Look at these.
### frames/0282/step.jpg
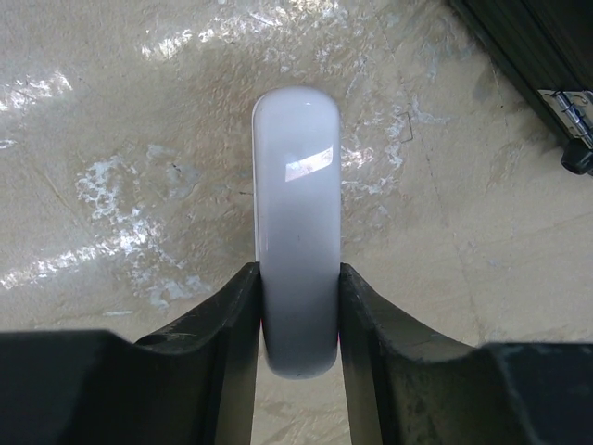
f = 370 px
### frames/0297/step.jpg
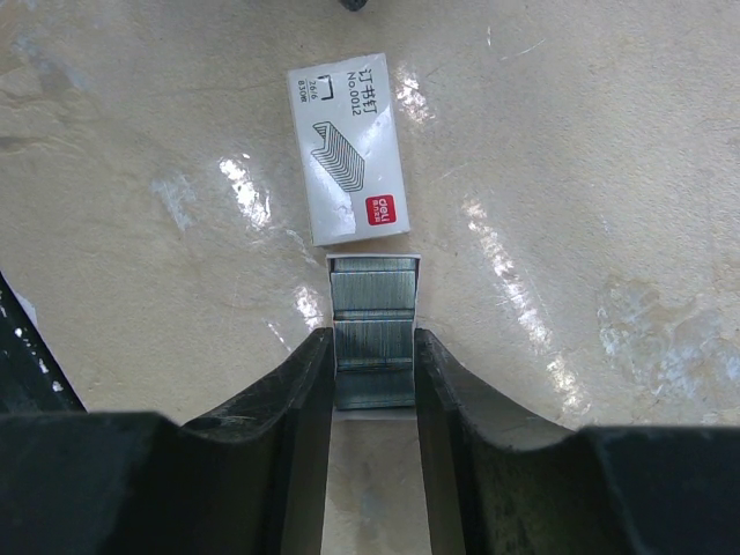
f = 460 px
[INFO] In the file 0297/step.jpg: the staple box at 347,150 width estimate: 29 mm.
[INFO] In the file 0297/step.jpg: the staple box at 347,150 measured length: 53 mm.
